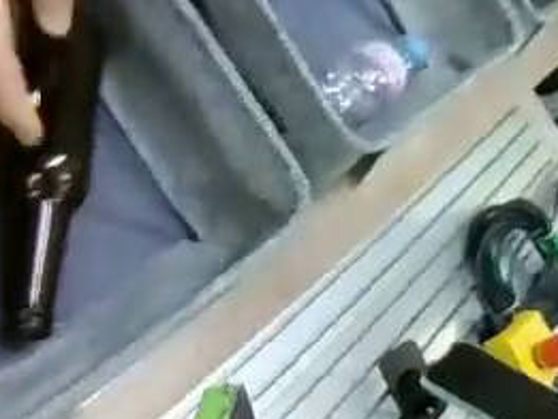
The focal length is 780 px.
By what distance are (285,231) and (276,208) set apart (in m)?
0.034

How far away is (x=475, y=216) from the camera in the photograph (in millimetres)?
913

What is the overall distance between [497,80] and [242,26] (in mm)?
385

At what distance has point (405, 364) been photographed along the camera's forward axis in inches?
29.88

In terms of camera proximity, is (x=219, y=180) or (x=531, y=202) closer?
(x=219, y=180)

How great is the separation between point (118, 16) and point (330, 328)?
1.233 ft

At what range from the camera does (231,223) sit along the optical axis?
496 mm

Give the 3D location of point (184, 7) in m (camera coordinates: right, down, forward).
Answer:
(-0.058, -0.122, 0.457)

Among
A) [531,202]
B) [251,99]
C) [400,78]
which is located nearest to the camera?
[251,99]

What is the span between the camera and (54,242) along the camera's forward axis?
15.90 inches

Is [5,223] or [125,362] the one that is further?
[5,223]

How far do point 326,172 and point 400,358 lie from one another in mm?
320

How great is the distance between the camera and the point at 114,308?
45.1cm

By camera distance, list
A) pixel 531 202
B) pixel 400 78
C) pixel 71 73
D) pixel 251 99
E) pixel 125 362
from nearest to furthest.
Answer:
pixel 125 362 < pixel 71 73 < pixel 251 99 < pixel 400 78 < pixel 531 202

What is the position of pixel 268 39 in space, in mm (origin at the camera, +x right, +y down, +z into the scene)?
(-7, -108, 485)

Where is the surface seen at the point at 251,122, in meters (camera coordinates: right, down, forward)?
(-0.017, -0.052, 0.461)

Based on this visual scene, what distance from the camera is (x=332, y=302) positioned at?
0.744 metres

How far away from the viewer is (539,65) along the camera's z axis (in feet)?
2.794

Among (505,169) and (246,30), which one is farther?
(505,169)

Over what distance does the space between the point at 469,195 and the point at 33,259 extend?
63.9 centimetres

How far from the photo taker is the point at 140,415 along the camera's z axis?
1.457 feet

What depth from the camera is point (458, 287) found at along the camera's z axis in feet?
2.794

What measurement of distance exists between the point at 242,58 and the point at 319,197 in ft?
0.414
